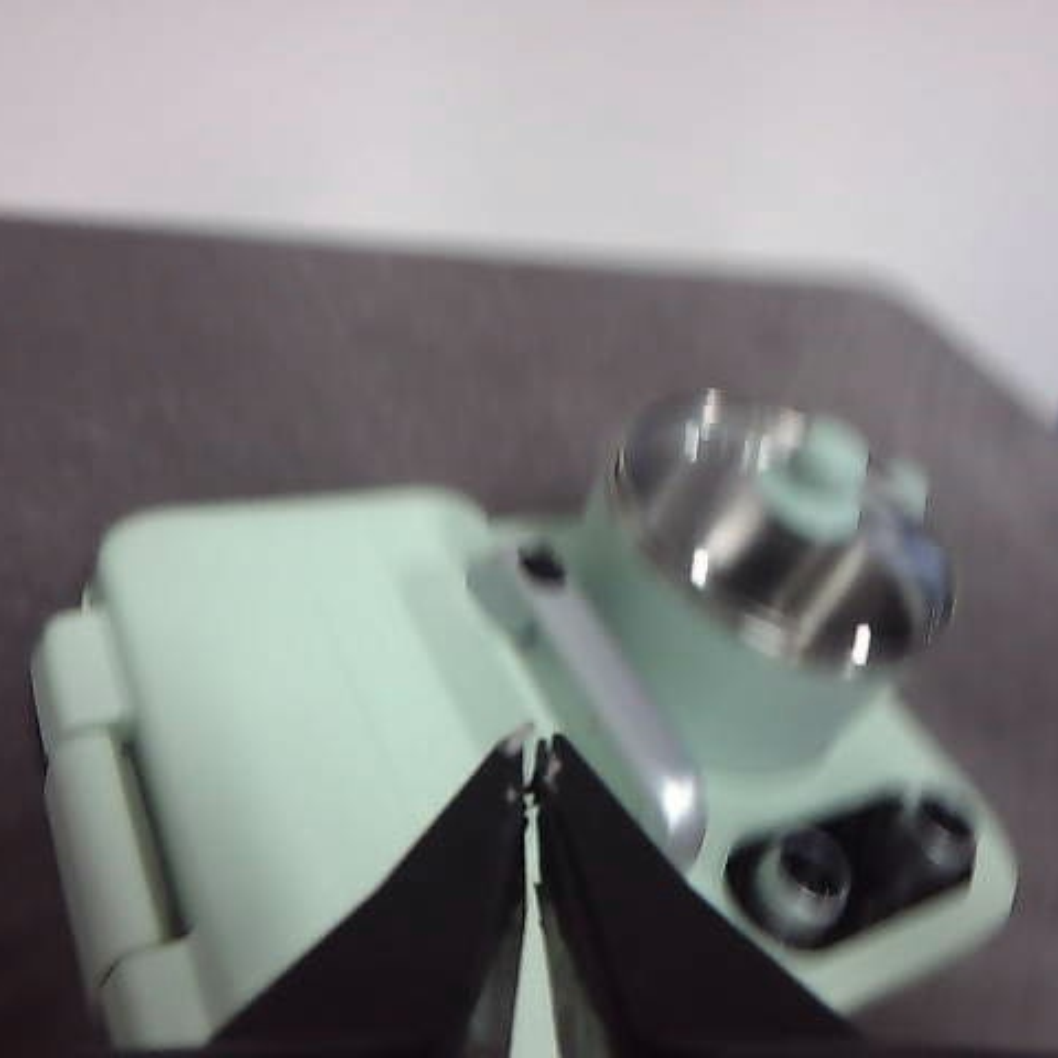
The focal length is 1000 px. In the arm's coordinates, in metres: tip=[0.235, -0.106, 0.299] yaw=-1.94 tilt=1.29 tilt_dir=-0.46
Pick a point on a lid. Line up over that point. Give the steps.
Lid: pixel (768, 512)
Spot straight below the gripper: below the picture
Error right in the picture ≈ 0.143 m
Error up in the picture ≈ 0.269 m
Picture right, in the arm's axes = (cos(yaw), sin(yaw)) = (cos(-1.94), sin(-1.94)) = (-0.361, -0.933)
Picture up, in the arm's axes = (-sin(yaw), cos(yaw)) = (0.933, -0.361)
Move = error right × picture right + error up × picture up = 0.143 × (-0.361, -0.933) + 0.269 × (0.933, -0.361) = (0.199, -0.231) m
Target = tip + move = (0.235, -0.106) + (0.199, -0.231) = (0.434, -0.337) m
Length of the move = √(0.199² + (-0.231)²) = 0.305 m
Already lined up (within 0.02 m)? 0.305 ≥ 0.02, so no
